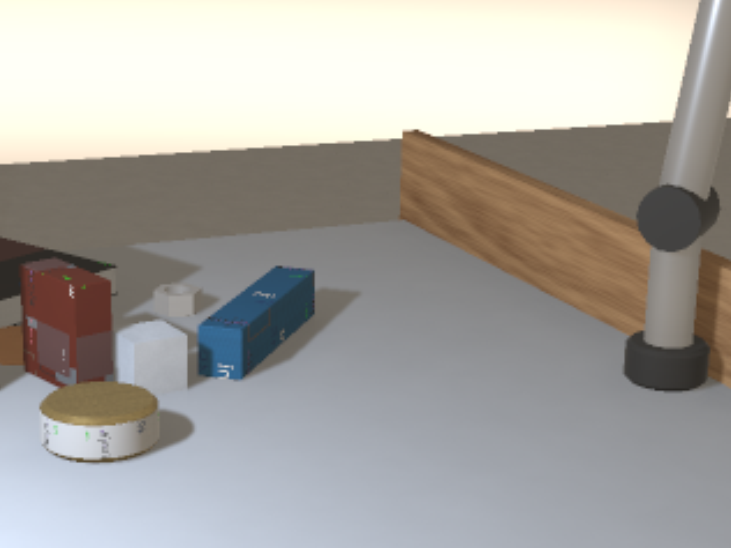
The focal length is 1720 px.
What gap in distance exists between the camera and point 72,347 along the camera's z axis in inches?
54.34

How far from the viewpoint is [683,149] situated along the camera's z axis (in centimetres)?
138.5

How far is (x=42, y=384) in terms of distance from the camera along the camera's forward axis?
1415mm

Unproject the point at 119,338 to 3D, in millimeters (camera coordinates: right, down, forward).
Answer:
(-195, 52, 1398)

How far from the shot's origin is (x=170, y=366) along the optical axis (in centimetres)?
139.8

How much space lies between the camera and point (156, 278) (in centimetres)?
171.5

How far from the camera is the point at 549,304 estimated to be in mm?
1667

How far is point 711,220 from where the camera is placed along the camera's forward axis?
141.8 centimetres

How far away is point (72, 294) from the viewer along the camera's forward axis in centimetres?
136.6

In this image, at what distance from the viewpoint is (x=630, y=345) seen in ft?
4.740

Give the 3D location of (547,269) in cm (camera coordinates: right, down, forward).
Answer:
(18.0, -0.5, 169.7)
